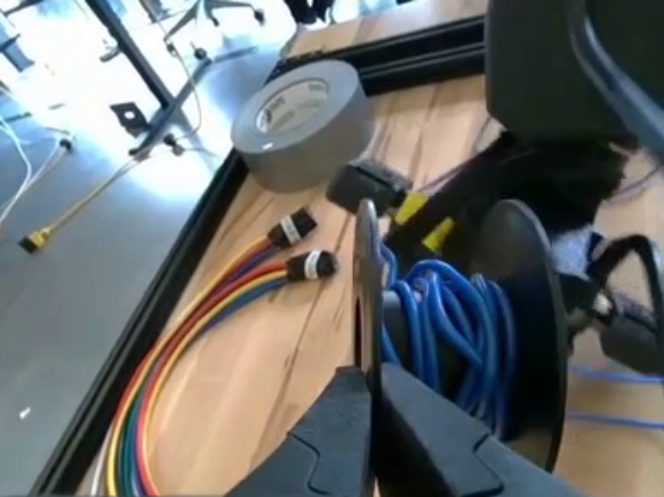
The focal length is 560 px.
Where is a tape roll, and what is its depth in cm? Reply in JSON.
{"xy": [301, 126], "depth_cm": 50.6}
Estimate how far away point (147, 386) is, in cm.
44.4
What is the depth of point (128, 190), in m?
2.59
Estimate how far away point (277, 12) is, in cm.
329.5
